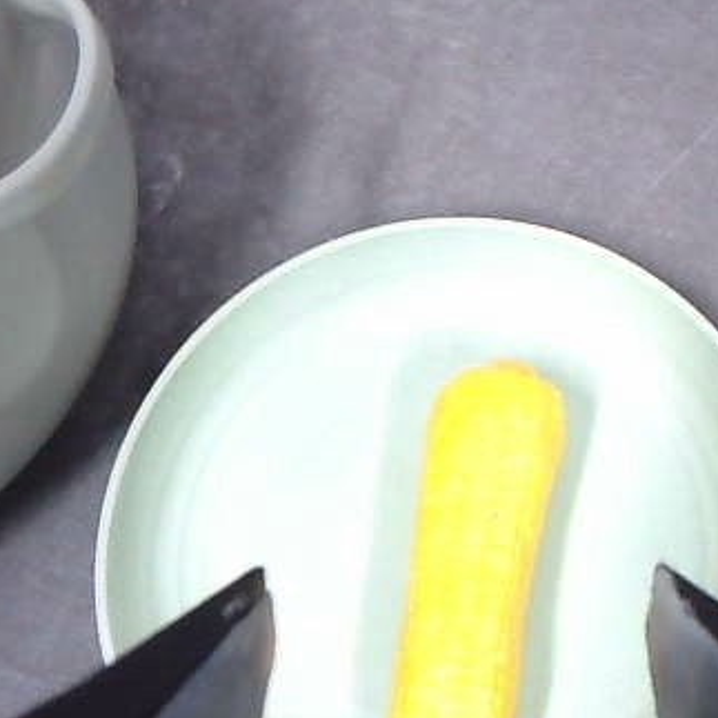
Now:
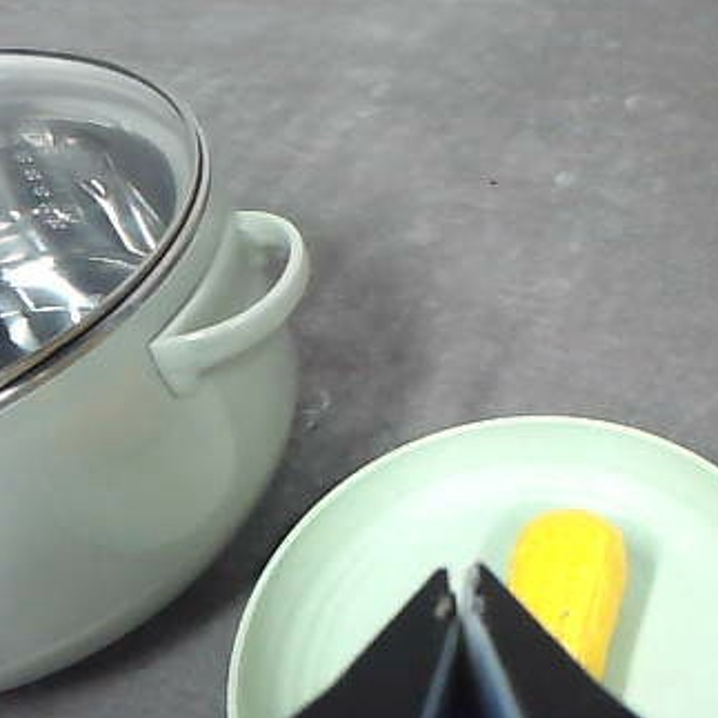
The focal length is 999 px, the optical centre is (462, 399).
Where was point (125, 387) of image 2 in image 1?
out of view
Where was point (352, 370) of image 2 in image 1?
[208, 122]
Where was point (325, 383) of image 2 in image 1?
[175, 143]
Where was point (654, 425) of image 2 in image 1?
[596, 205]
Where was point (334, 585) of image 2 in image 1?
[213, 445]
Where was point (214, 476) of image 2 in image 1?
[33, 348]
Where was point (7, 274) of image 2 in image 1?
out of view
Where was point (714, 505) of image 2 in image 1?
[669, 338]
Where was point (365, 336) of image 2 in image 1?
[221, 69]
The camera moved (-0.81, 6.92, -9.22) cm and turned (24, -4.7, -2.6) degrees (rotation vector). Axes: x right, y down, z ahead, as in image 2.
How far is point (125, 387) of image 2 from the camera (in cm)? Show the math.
Match in image 1: out of view, so can't triangulate
Depth by eye ≈ 31.5 cm
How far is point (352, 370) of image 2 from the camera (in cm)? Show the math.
Match in image 1: (208, 122)
Lens distortion: small
Without the rotation = (208, 122) rotated by (-24, 4.7, 2.6) degrees = (303, 541)
Disparity in y = 541 − 370 = 171 px
Pixels from centre = 541 − 399 = 142 px
Depth = (focal length × move down − pixels from centre × move ahead) ÷ disparity = (999 × 6.92 − 142 × (-9.22)) ÷ 171 = (6913.08 − (-1309.24)) ÷ 171 = 8222.32 ÷ 171 = 48.1 cm
